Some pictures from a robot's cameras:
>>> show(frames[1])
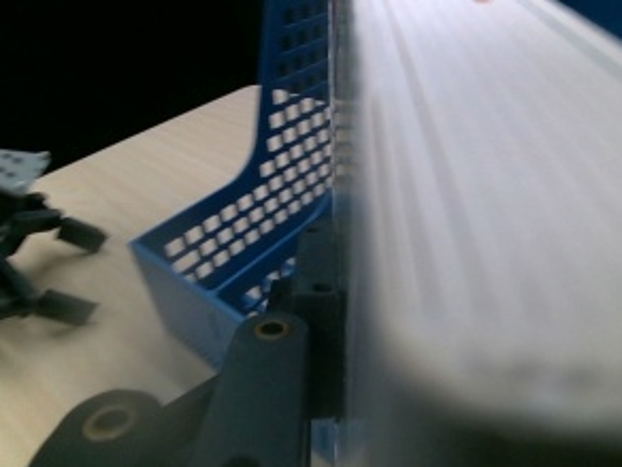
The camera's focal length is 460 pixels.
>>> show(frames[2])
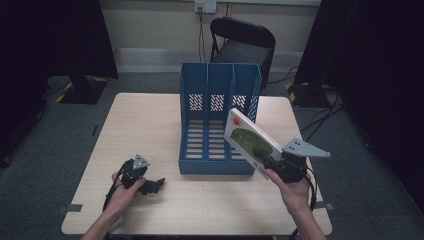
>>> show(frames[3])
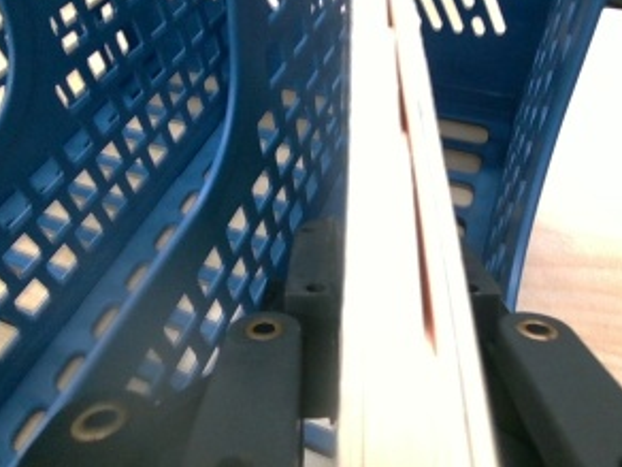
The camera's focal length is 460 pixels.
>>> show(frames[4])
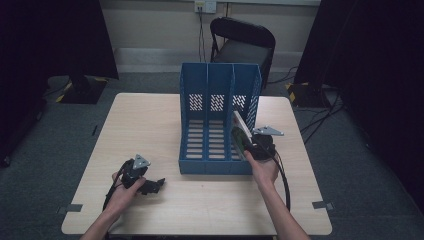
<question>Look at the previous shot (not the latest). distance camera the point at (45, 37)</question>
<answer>about 16 centimeters</answer>
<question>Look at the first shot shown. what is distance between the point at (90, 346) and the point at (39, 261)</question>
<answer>about 14 centimeters</answer>
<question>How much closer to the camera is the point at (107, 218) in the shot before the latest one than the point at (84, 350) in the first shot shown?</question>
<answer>14 centimeters</answer>
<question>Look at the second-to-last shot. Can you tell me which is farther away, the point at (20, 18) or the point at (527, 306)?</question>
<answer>the point at (527, 306)</answer>
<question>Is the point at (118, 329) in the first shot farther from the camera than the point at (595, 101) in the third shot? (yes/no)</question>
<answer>yes</answer>
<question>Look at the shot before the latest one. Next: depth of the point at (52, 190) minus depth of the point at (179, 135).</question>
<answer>about -7 centimeters</answer>
